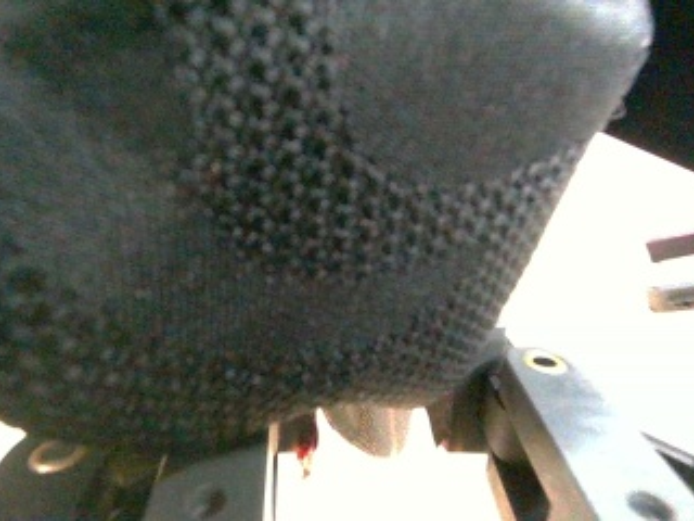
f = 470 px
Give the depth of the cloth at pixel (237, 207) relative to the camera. 4.6 cm from the camera.
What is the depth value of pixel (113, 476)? Close to 5.9 cm.
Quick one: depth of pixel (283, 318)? About 5.5 cm from the camera.
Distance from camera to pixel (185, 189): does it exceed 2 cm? Yes.
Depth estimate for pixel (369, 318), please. Its depth is about 5.8 cm.
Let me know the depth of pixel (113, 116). Roughly 4.1 cm.
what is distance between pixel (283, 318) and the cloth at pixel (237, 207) Close to 1.5 cm.
